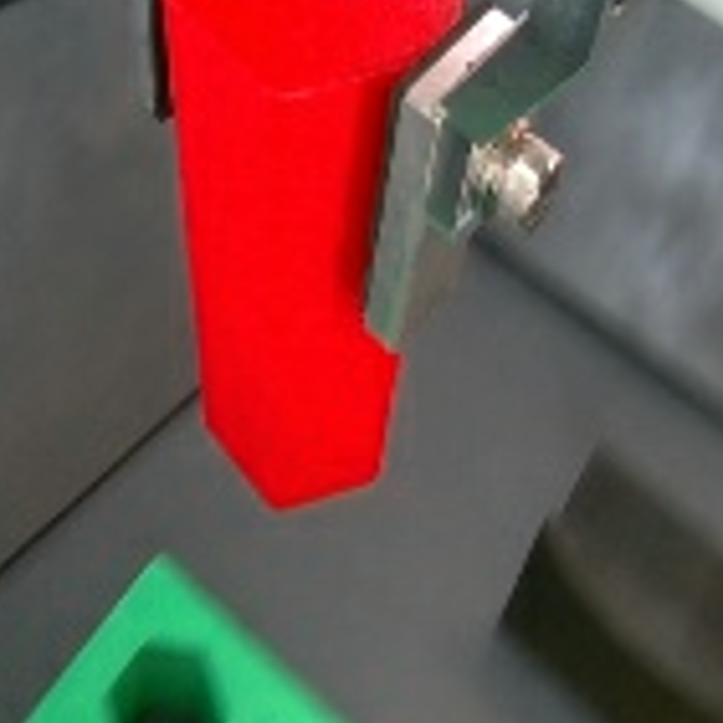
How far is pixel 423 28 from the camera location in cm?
12.0

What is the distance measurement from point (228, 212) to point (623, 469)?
1.366ft

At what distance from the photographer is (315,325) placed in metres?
0.15

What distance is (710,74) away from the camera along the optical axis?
62.3cm

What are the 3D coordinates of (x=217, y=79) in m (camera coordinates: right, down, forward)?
(-0.022, -0.033, 0.122)

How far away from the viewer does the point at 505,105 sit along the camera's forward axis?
0.10 m

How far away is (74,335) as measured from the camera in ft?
1.48

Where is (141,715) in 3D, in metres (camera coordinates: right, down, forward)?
(-0.110, 0.133, 0.393)

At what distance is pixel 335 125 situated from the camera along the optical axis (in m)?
0.12

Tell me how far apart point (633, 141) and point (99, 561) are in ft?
1.47

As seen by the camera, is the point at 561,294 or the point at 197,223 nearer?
the point at 197,223

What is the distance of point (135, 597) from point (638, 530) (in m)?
0.30

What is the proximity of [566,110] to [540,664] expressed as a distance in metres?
0.34

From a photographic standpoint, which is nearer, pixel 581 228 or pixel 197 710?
pixel 197 710

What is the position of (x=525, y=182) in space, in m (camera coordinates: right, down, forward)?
(0.020, -0.017, 0.106)

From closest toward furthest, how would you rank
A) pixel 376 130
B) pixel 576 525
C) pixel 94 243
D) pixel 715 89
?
pixel 376 130
pixel 94 243
pixel 576 525
pixel 715 89

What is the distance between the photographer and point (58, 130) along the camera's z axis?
1.470 feet

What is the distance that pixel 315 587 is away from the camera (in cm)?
46.0

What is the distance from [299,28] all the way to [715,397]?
0.54 meters

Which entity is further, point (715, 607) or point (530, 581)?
point (715, 607)

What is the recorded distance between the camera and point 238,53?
117mm

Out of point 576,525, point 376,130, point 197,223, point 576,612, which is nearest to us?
point 376,130

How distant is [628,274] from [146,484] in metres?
0.37
